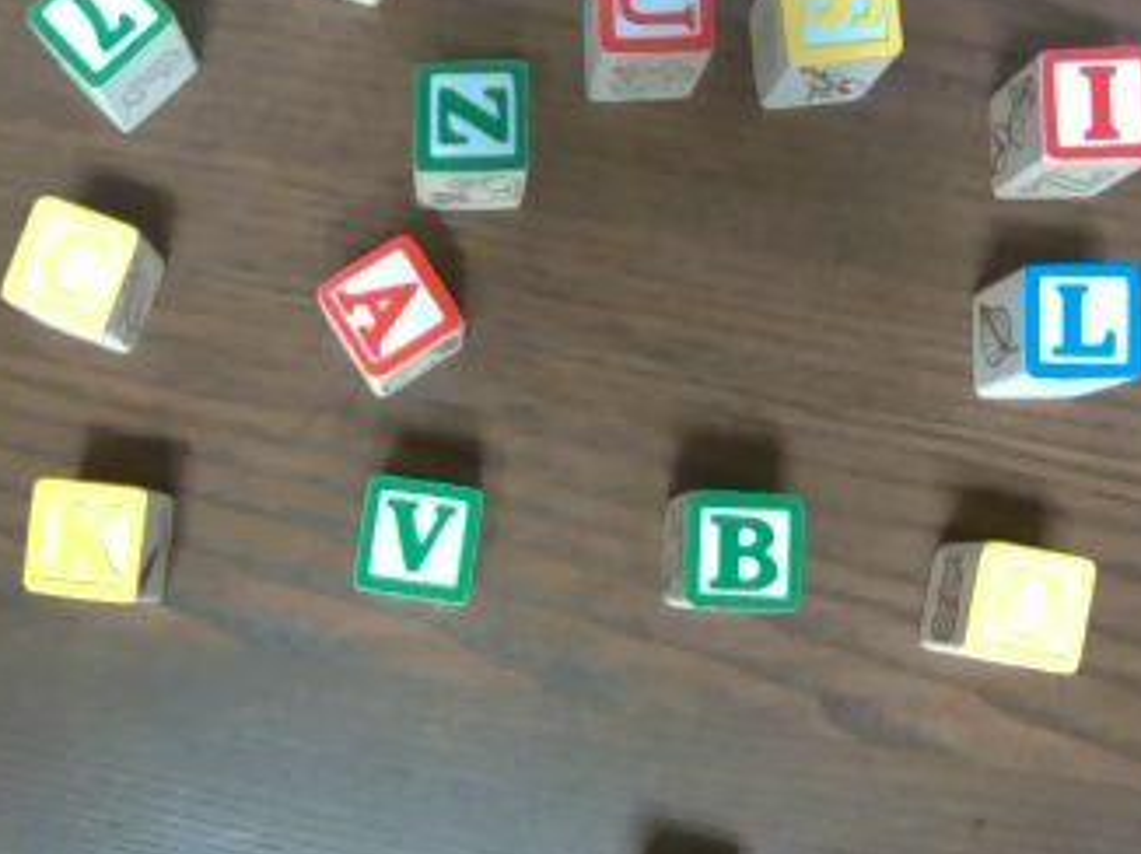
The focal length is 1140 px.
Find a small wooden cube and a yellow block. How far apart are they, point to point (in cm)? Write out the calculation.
Small wooden cube: pixel (1076, 103), depth ~ 29.2 cm
Yellow block: pixel (89, 516), depth ~ 29.6 cm
Gap in the image plane ~ 27.7 cm
Depth gap = 29.6 - 29.2 = 0.4 cm
Straight-line distance = sqrt(gap in the image plane**2 + depth gap**2) = sqrt(27.7**2 + 0.4**2) = 27.7 cm
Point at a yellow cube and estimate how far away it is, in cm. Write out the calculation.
Location: (1013, 593)
Edge pixels: (998, 663), (1020, 546)
Size in pixels = sqrt((1020 - 998)**2 + (663 - 546)**2) = 119 px
Physical size ~ 3.0 cm
Distance = focal length * physical size / size in pixels = 1140 * 3.0 / 119 = 28.7 cm
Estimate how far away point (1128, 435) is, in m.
0.319
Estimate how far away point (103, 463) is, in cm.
32.7
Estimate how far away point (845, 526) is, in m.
0.320
